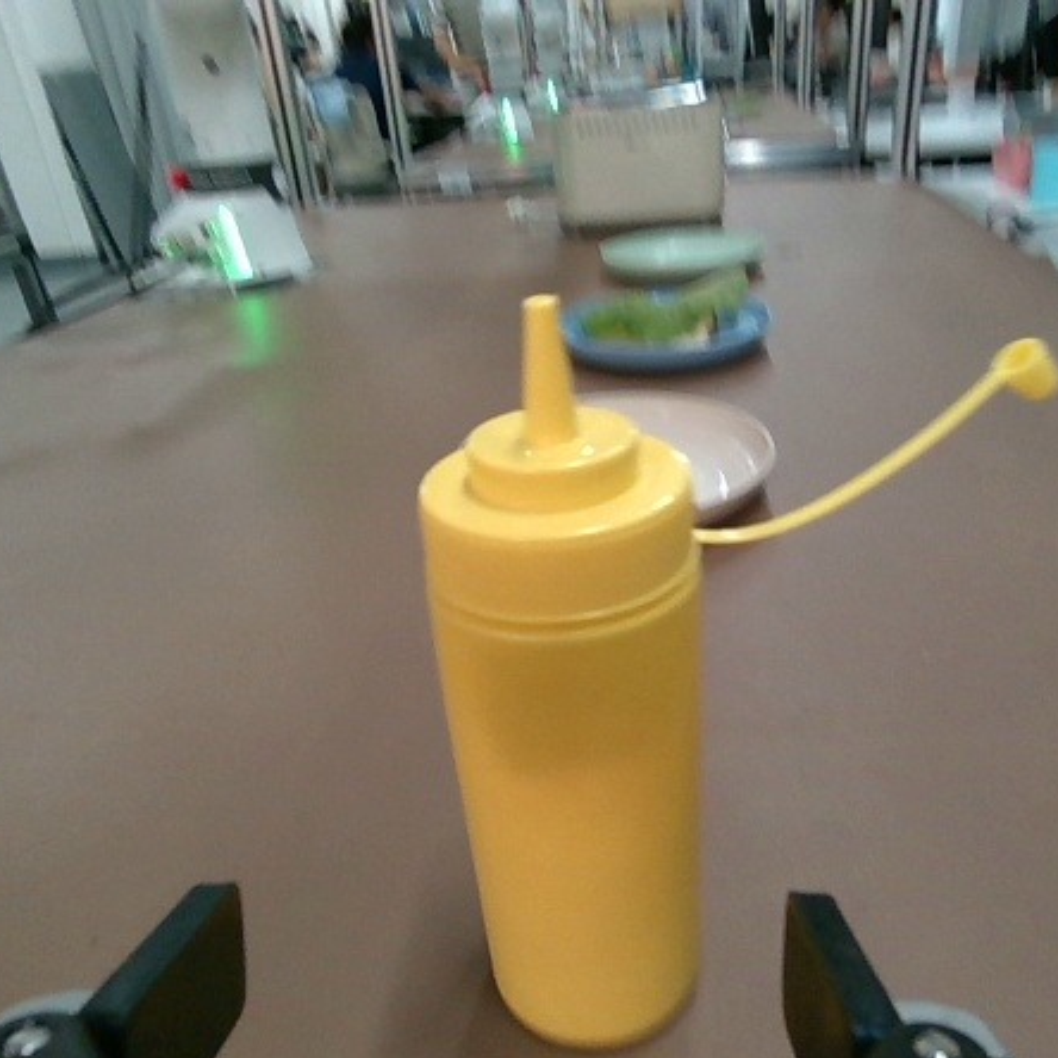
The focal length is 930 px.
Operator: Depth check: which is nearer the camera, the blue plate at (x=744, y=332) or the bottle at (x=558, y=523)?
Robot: bottle
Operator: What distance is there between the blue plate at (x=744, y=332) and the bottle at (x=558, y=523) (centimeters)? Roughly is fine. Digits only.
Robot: 69
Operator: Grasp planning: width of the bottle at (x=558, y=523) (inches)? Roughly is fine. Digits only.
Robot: 2
